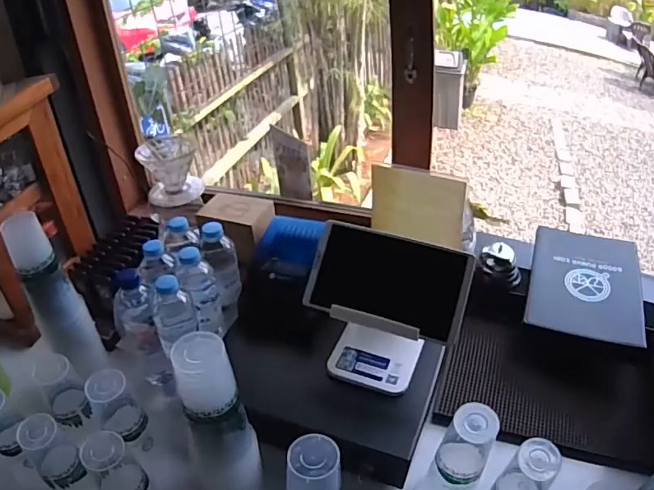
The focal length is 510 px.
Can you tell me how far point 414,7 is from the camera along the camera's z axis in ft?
2.508

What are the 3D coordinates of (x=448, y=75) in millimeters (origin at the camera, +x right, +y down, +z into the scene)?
(1100, -1466, 4147)

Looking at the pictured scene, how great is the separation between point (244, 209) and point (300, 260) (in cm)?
16.2

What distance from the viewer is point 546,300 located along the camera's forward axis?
85.6cm

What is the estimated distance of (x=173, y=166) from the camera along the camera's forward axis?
2.969 feet

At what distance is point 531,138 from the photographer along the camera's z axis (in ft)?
14.328

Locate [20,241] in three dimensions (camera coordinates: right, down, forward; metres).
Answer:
(-0.433, -0.015, 0.629)

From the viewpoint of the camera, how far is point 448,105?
4362 mm

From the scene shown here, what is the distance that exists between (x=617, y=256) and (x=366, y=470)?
71.5 centimetres

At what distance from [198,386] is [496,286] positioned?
0.623 m

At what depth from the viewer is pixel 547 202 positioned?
3447 mm

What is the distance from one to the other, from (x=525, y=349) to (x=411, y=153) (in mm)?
408

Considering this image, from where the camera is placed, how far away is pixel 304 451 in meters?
0.512

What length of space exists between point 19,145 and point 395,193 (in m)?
0.738

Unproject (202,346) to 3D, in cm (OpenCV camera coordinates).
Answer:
(-12.7, 10.4, 50.2)

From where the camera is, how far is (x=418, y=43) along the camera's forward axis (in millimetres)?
800

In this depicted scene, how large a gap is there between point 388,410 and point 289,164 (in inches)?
24.85

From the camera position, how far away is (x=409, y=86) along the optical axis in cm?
85.8
